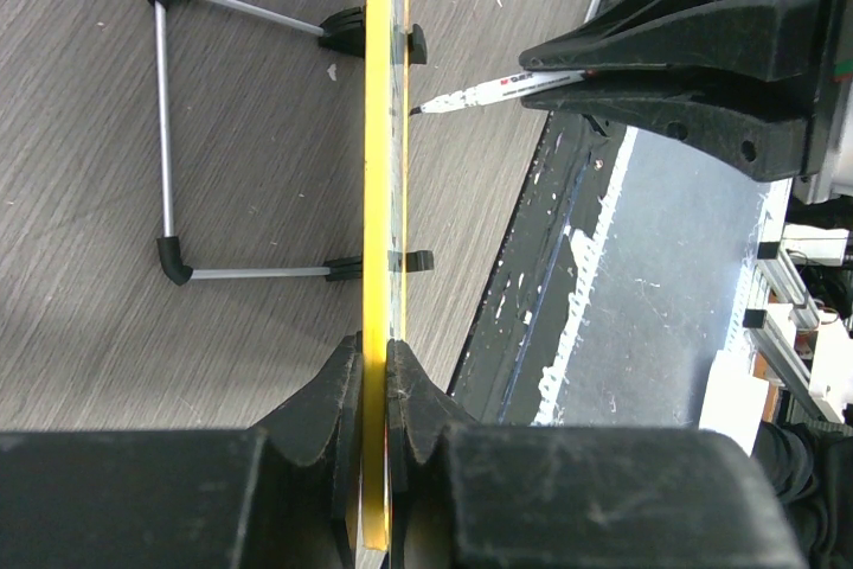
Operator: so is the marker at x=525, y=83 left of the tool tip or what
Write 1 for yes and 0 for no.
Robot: 0
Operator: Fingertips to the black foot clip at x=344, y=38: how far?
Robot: 244 millimetres
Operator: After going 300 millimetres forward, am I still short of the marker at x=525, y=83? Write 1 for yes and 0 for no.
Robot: 0
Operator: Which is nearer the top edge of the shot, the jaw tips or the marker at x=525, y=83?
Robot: the marker at x=525, y=83
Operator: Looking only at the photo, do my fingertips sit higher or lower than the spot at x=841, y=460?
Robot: higher
